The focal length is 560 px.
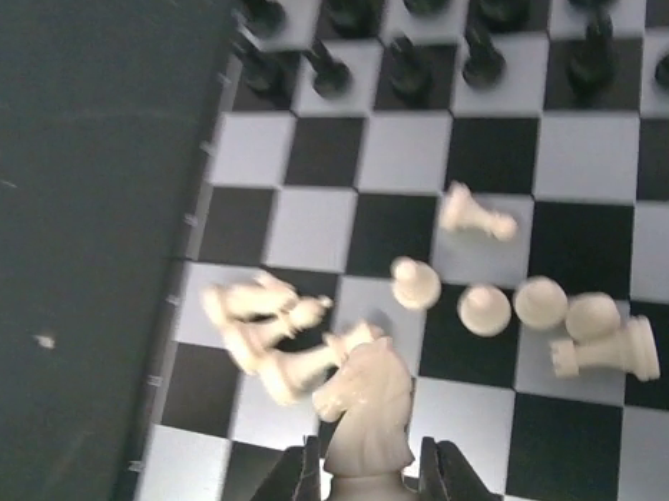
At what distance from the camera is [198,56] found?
275 mm

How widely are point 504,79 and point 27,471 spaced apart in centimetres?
25.2

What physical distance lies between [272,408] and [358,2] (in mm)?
160

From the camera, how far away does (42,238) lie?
274 mm

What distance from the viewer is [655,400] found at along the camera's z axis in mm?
159

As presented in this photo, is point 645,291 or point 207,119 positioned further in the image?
point 207,119

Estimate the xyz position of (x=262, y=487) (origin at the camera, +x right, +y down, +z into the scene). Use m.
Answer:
(-0.009, 0.031, 0.072)

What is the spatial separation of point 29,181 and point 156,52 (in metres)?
0.092

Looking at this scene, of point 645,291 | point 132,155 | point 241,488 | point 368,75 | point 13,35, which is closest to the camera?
point 645,291

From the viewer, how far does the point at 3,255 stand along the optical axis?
27.9 centimetres

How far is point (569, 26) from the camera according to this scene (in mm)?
203

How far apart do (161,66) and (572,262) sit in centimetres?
21.3

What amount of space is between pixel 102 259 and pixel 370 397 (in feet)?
0.655

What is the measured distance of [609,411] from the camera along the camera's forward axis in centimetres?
16.2

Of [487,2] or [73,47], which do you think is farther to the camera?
[73,47]

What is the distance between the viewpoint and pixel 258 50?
227 mm

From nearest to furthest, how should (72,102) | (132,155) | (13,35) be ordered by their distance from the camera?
(132,155)
(72,102)
(13,35)

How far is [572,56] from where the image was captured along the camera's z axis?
19.6 centimetres

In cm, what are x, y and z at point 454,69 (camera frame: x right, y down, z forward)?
(4.5, -6.8, 21.2)

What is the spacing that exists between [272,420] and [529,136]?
0.438 feet

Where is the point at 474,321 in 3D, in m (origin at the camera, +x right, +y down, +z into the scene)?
(0.044, 0.022, 0.175)

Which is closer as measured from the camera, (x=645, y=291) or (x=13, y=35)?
(x=645, y=291)

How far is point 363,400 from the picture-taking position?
9.3 cm
